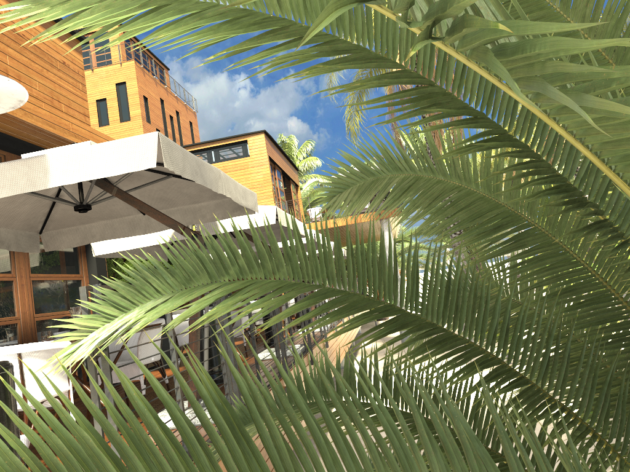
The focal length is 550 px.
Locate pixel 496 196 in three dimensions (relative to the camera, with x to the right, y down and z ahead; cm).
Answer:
(75, -12, 227)

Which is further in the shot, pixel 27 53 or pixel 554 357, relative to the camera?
pixel 27 53

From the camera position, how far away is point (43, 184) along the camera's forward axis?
3.23m

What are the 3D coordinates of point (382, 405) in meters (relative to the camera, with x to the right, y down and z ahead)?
(0.13, 0.35, 1.05)

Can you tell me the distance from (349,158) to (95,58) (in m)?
32.0

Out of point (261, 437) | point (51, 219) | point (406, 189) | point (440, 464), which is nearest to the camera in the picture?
point (261, 437)

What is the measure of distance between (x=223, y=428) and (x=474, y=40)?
719mm

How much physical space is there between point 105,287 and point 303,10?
1.55 metres

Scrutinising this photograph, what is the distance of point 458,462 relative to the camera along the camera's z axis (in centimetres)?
100

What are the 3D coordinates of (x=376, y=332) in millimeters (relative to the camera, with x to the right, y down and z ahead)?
(177, 310, 1578)

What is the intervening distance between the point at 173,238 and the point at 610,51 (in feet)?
18.5

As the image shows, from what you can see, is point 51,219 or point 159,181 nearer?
point 159,181

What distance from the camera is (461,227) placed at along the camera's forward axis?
2254 mm

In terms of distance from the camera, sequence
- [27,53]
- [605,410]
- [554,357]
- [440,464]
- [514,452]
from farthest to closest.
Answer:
1. [27,53]
2. [554,357]
3. [605,410]
4. [514,452]
5. [440,464]

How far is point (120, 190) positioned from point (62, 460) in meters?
3.84

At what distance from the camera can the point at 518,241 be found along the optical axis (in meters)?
2.07

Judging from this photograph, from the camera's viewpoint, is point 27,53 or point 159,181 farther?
point 27,53

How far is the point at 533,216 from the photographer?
2.11 meters

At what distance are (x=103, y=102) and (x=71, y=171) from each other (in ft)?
99.5

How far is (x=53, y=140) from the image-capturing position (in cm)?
626

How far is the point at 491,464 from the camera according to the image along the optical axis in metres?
1.06

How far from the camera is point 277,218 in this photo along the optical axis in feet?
27.6

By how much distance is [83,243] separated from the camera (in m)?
5.73
